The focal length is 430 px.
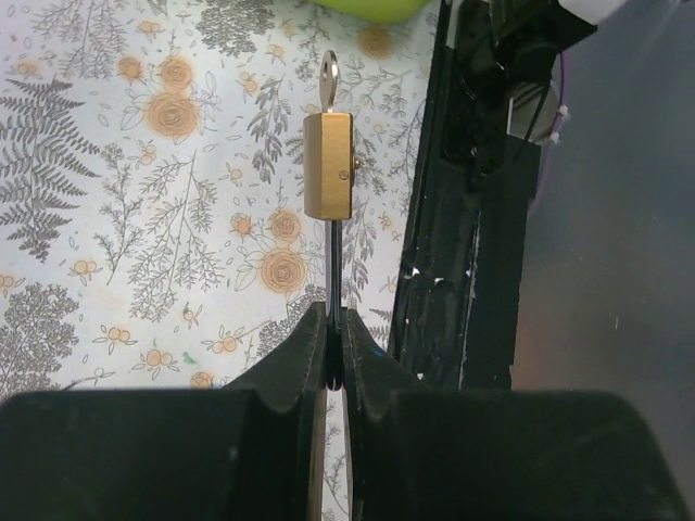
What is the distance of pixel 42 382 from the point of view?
32.4 cm

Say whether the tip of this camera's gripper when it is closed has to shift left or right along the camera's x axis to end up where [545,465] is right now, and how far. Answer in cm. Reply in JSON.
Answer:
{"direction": "right", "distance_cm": 1.6}

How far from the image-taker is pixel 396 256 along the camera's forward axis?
409mm

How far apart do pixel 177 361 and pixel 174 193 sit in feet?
0.47

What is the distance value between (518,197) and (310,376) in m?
0.42

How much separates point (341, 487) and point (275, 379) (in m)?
0.33

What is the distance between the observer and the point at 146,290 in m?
0.35

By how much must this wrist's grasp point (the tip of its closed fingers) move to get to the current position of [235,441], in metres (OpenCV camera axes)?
(-0.009, -0.001, -0.108)

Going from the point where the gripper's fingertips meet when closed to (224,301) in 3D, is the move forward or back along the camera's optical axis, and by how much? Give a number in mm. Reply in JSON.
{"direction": "forward", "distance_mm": 216}

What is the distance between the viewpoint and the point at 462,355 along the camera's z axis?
410mm

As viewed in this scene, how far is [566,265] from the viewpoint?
0.46 meters

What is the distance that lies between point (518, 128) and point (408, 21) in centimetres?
16.7

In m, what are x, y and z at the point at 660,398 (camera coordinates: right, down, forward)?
(0.351, 0.147, 0.459)

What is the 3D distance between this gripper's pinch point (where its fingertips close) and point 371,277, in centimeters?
25.3

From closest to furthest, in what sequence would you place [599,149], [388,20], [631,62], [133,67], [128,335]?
[128,335] → [133,67] → [388,20] → [599,149] → [631,62]

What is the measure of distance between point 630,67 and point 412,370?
0.47 m

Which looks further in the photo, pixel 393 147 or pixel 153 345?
pixel 393 147

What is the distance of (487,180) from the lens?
0.45 metres

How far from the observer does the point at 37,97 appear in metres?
0.35

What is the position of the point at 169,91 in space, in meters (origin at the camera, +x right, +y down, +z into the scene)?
(-0.153, -0.156, 0.383)

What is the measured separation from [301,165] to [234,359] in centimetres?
18.6

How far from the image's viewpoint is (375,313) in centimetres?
39.5

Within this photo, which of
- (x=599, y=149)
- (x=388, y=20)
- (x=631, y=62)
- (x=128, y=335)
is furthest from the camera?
(x=631, y=62)

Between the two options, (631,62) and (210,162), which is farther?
(631,62)

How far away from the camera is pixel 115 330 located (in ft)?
1.12

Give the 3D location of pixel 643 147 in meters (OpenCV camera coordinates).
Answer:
(0.369, -0.142, 0.509)

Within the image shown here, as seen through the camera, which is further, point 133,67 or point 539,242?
point 539,242
